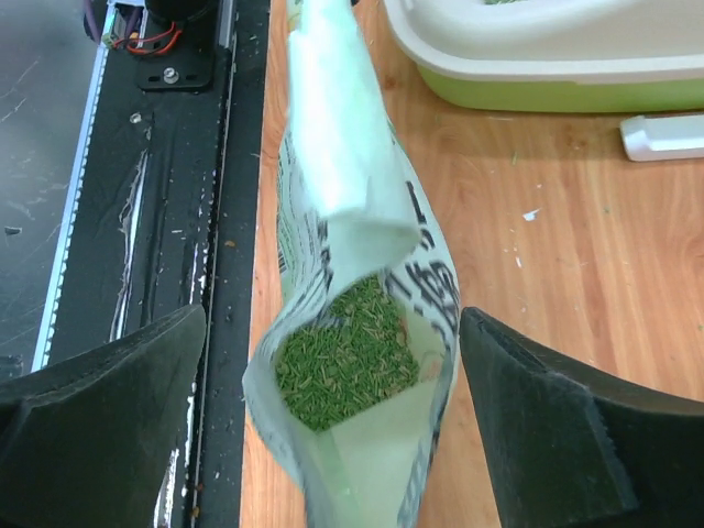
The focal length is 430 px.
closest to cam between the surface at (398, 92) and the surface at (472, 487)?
The surface at (472, 487)
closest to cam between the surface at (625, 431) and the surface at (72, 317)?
The surface at (625, 431)
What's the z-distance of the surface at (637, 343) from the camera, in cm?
32 cm
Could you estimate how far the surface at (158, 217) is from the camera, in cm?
36 cm
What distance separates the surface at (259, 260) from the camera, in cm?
34 cm
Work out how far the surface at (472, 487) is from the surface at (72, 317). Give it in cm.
33 cm
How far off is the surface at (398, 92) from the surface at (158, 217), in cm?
24 cm
